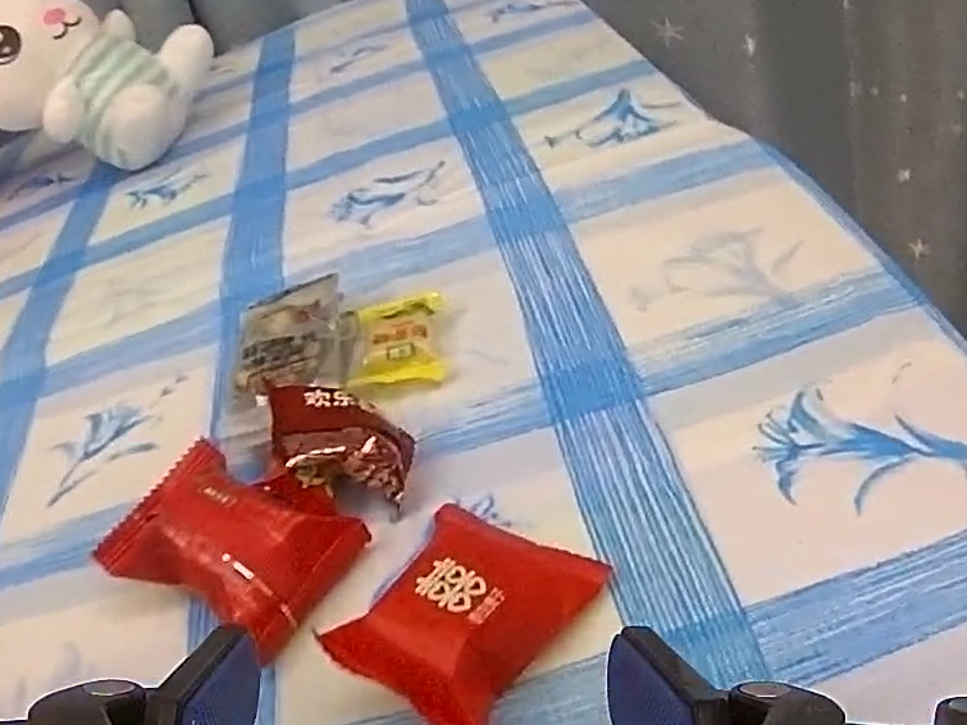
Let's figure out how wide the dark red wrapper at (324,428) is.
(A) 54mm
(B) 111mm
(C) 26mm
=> C
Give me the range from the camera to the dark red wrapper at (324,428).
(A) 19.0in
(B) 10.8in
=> B
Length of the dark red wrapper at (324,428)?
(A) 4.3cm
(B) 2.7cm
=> A
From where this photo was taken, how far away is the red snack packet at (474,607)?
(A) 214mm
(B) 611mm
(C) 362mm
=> A
